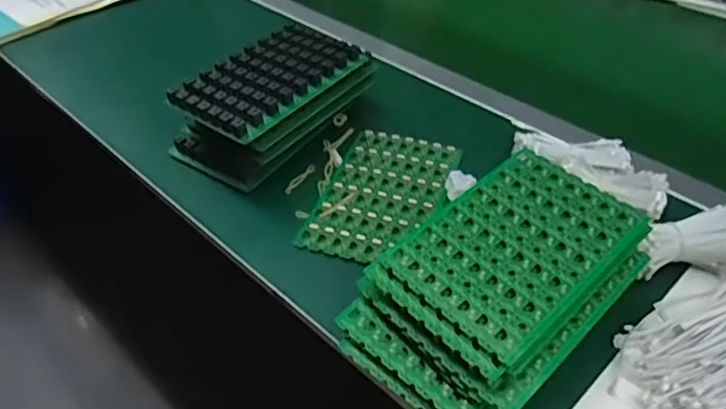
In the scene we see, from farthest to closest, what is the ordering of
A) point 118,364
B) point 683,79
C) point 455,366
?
point 118,364 → point 683,79 → point 455,366

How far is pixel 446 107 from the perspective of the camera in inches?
28.09

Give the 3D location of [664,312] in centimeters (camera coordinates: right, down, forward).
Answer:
(25.4, 9.1, 47.8)

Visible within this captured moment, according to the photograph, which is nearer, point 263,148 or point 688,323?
point 688,323

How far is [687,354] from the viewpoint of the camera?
43.0cm

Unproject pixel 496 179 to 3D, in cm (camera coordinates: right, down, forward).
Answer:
(11.3, -2.1, 48.4)

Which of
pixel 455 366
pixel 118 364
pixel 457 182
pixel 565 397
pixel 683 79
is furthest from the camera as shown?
pixel 118 364

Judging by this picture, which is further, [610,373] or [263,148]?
[263,148]

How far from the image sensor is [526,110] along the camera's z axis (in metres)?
0.678

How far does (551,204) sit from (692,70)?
67.6 centimetres

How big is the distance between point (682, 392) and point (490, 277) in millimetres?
160

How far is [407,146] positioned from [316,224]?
5.86 inches

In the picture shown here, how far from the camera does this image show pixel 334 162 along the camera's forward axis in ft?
2.044

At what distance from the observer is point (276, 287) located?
1.691ft

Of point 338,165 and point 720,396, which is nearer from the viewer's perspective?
point 720,396

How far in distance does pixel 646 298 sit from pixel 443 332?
0.685 feet

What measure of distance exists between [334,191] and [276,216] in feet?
0.210

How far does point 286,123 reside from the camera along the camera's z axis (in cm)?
58.1

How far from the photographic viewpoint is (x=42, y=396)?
119.5 cm

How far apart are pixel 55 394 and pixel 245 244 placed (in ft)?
2.950

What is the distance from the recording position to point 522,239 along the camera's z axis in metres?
0.439

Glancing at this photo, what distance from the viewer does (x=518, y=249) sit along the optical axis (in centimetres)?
43.2

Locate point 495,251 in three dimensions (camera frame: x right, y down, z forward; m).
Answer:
(0.100, 0.035, 0.430)
